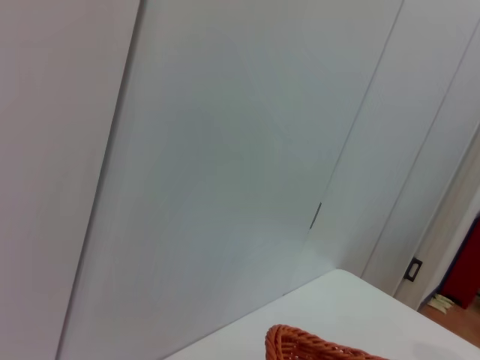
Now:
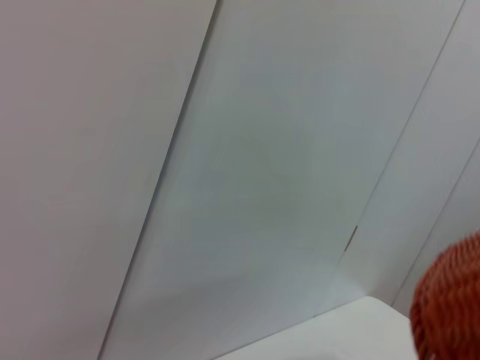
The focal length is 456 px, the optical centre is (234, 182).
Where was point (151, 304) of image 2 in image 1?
[107, 305]
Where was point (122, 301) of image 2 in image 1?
[74, 306]
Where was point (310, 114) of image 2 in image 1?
[261, 96]
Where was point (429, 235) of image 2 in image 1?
[395, 205]
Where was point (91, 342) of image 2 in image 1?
[45, 350]
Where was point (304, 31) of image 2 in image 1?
[247, 10]
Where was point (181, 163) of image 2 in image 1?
[123, 159]
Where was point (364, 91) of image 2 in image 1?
[318, 68]
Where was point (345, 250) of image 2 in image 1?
[310, 229]
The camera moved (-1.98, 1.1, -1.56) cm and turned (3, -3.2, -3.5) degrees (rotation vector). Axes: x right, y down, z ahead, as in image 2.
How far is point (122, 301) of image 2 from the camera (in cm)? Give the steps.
Same point in image 1: (74, 306)
Lens distortion: small
Corrected for the turn = (74, 306) rotated by (-3, 3.2, 3.5) degrees = (92, 320)
Shift in x = 92 − 122 = -30 px
Pixels from centre = 92 − 234 = -142 px
Depth = (focal length × move right − pixels from centre × move ahead) ÷ shift = (456 × (-1.98) − (-142) × (-1.56)) ÷ (-30) = (-902.88 − 221.52) ÷ (-30) = -1124.4 ÷ (-30) = 37.5 cm
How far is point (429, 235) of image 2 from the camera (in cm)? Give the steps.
Same point in image 1: (395, 205)
Lens distortion: small
Corrected for the turn = (395, 205) rotated by (-3, 3.2, 3.5) degrees = (423, 241)
Shift in x = 423 − 429 = -6 px, too small to triangulate
Depth ≈ 101.9 cm
